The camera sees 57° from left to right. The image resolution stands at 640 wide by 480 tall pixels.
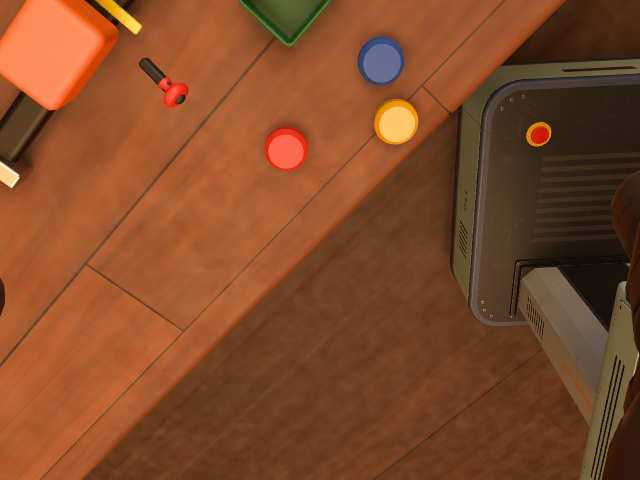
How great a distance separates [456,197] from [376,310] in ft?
1.335

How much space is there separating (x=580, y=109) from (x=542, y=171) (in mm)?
132

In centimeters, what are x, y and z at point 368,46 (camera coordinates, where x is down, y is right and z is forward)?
(-17.2, 4.3, 53.0)

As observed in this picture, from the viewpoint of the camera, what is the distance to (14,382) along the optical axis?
0.700 metres

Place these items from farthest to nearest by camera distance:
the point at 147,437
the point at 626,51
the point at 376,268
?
1. the point at 147,437
2. the point at 376,268
3. the point at 626,51

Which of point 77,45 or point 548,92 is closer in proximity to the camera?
point 77,45

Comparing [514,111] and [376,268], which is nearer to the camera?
[514,111]

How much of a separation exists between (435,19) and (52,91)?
32.8 cm

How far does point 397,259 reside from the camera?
1542mm

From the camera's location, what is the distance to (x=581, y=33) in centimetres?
130.5

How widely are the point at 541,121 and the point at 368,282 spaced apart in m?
0.630

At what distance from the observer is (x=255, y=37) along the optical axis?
0.536m

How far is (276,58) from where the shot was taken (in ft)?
1.784

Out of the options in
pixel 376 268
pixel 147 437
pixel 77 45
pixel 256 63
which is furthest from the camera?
pixel 147 437

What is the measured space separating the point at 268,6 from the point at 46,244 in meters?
0.335

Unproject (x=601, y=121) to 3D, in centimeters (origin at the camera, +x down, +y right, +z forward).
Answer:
(-22.5, 53.3, 112.6)

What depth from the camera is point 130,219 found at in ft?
2.005

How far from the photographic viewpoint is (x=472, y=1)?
525mm

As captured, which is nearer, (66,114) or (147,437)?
(66,114)

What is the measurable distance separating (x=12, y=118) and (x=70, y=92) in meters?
0.116

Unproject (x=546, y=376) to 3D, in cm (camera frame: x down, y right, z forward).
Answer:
(39.4, 65.4, 171.6)

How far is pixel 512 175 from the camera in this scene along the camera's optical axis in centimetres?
117.1

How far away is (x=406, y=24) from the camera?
20.98 inches
